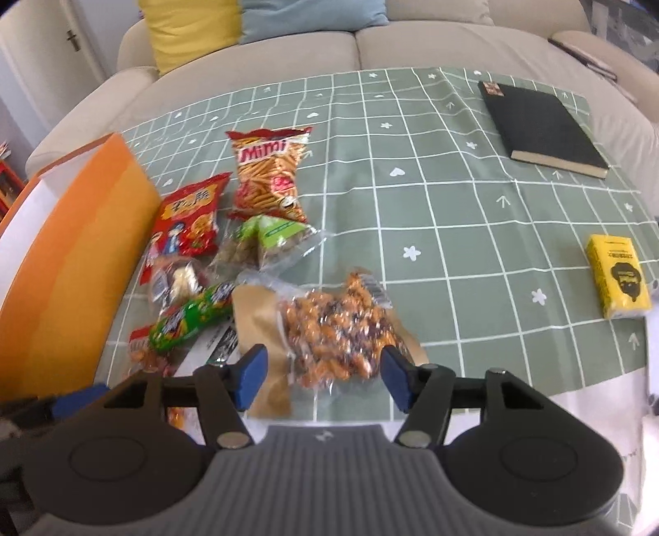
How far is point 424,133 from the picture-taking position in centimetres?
31.8

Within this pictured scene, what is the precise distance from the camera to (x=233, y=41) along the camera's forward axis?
29.55 inches

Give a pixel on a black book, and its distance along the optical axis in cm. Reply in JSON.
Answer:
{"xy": [540, 123], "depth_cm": 29.2}

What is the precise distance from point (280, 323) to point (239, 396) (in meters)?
0.107

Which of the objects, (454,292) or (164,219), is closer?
(454,292)

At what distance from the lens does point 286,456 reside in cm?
5.1

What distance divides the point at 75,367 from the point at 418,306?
293 mm

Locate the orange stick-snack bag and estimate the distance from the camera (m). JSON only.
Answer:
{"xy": [268, 173], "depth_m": 0.239}

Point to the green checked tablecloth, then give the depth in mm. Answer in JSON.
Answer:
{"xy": [453, 230], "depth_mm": 238}

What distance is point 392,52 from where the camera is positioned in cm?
49.7

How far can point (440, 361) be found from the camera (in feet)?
0.610

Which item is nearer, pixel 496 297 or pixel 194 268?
pixel 496 297

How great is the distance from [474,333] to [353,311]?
0.281 ft

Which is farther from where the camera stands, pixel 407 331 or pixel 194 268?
pixel 194 268

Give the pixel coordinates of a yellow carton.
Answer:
[618,273]

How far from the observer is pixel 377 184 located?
0.921 ft

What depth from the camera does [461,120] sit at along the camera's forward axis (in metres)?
0.324

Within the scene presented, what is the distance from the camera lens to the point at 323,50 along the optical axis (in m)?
0.560

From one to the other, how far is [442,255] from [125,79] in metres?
1.224

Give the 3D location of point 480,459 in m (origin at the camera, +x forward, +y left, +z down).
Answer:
(0.047, -0.030, 0.036)

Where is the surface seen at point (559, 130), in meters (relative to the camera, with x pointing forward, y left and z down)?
(0.280, -0.304, -0.190)
